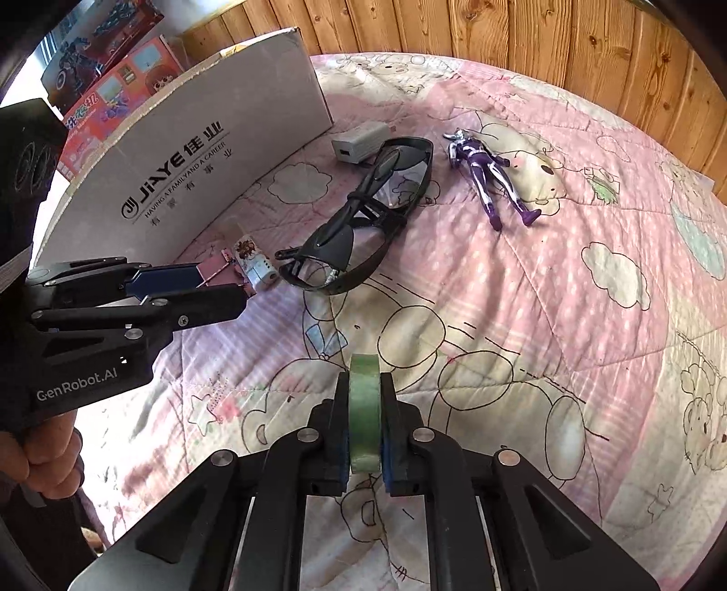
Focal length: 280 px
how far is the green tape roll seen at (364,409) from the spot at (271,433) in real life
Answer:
0.070m
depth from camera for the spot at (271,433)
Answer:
0.133m
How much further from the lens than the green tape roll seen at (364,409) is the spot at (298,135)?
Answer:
0.139m
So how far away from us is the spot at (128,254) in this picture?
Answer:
0.171m
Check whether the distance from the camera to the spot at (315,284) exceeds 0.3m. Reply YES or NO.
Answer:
NO
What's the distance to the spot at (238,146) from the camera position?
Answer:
0.198m
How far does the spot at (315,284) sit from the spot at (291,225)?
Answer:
0.060m
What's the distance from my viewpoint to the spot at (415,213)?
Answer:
0.173m
